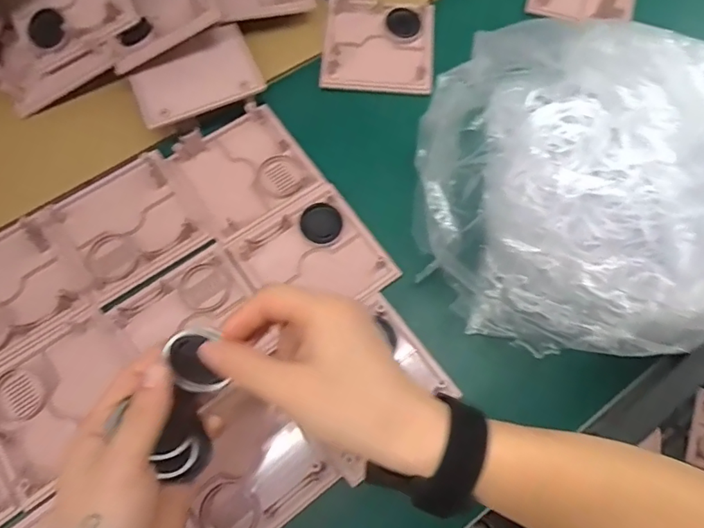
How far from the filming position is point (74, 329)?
0.419m

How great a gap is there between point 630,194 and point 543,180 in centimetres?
5.7

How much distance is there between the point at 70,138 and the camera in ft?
1.691

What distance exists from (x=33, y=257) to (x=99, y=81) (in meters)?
0.184

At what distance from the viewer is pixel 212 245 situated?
44.0 centimetres

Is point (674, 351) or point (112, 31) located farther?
point (112, 31)

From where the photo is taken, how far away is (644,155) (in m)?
0.311

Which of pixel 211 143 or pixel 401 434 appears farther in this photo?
pixel 211 143

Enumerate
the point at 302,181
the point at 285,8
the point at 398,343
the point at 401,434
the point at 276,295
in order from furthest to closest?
the point at 285,8 > the point at 302,181 > the point at 398,343 > the point at 276,295 > the point at 401,434

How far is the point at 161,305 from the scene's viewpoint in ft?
1.385

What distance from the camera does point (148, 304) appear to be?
42.3 centimetres

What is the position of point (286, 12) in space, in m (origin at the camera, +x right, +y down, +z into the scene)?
(-0.065, -0.253, 0.507)

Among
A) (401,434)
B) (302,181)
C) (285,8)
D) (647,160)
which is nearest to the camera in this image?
(401,434)

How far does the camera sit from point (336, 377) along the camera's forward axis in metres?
0.241

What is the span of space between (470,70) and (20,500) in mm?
475

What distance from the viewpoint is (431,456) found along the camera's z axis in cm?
23.6

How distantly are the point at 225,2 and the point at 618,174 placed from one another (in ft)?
1.263

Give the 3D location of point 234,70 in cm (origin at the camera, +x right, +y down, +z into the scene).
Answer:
(-10.8, -17.9, 47.2)

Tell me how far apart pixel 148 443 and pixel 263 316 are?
8.4 centimetres

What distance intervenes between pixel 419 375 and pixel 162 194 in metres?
0.279

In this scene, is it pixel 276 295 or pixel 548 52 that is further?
pixel 548 52

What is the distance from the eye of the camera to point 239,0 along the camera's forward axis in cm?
49.4

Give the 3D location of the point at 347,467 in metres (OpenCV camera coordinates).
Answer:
(-0.002, 0.152, 0.373)
